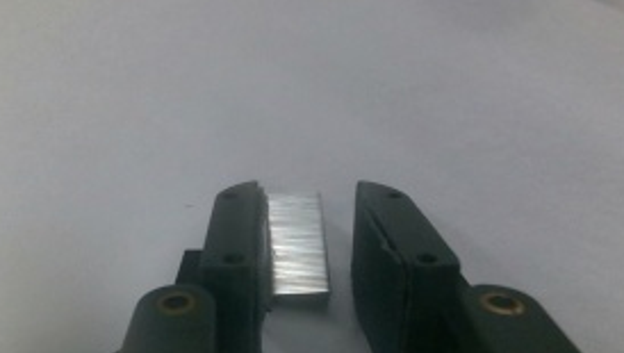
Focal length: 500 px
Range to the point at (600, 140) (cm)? The depth is 13.6 centimetres.
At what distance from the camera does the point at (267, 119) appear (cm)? Roughly 13.4 centimetres.
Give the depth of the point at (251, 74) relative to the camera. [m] About 0.142 metres.
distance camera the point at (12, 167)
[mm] About 121 millimetres.
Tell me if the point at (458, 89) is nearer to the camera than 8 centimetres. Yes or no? no
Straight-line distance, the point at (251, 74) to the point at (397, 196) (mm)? ~70 millimetres
